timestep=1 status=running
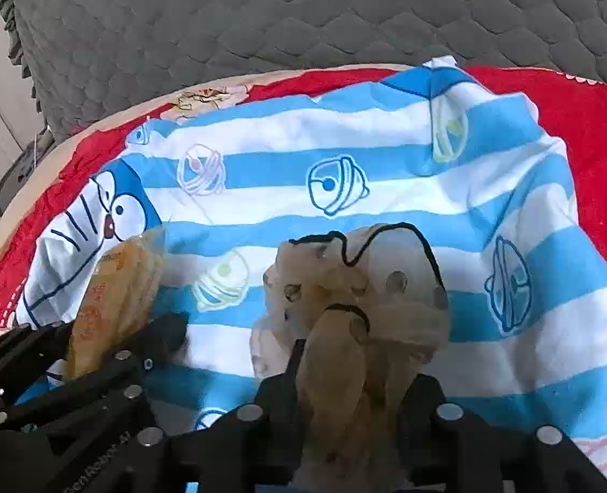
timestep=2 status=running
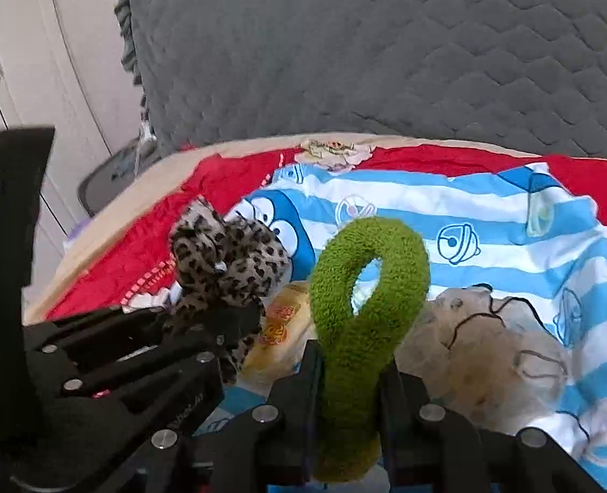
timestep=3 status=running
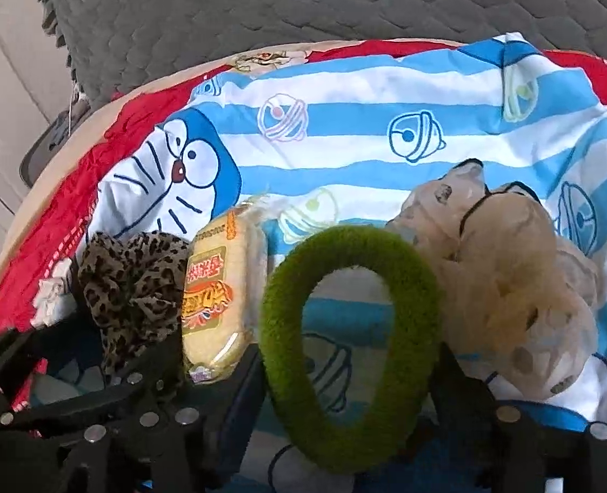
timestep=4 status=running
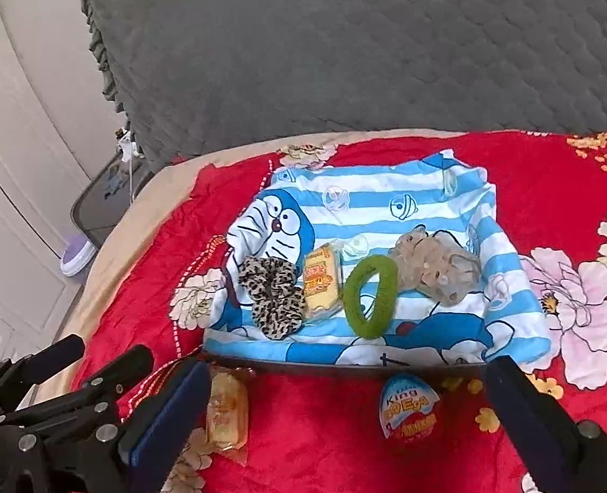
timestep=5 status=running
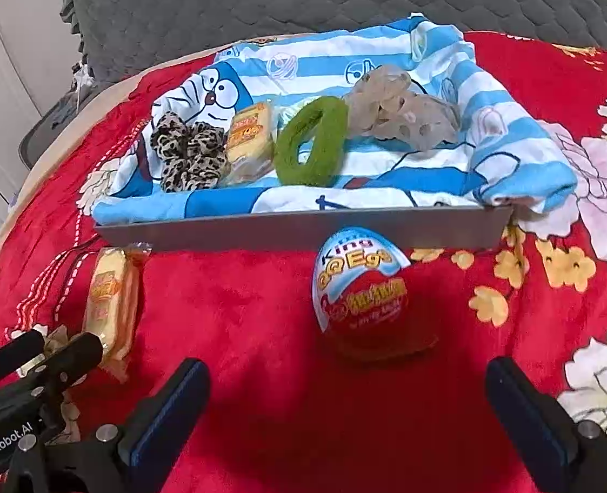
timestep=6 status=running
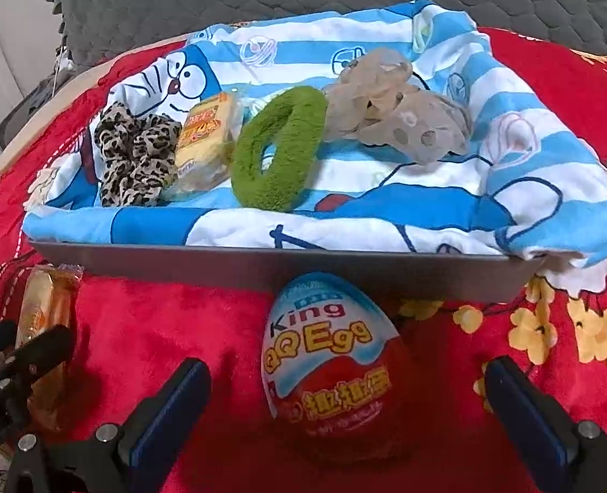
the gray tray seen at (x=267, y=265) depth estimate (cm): 13.5
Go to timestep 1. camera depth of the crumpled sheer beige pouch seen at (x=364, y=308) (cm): 9.3
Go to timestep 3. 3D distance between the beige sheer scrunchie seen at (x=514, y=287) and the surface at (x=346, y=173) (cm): 13.4
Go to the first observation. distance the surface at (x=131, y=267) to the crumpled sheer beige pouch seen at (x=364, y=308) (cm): 11.8
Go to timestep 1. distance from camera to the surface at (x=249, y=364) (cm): 14.2
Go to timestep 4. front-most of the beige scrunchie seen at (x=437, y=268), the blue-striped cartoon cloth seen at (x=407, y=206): beige scrunchie
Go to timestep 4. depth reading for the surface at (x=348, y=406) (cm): 27.8
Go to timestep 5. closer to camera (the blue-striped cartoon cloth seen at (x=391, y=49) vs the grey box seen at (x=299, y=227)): grey box
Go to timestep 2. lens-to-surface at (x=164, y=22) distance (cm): 52.4
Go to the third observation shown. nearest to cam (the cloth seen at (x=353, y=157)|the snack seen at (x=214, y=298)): snack
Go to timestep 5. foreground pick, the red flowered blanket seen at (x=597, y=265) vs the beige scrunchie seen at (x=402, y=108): red flowered blanket
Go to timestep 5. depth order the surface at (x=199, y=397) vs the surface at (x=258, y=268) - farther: surface at (x=258, y=268)
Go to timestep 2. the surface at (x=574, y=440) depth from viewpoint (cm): 10.5
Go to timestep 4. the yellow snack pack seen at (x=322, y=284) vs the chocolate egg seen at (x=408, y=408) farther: yellow snack pack
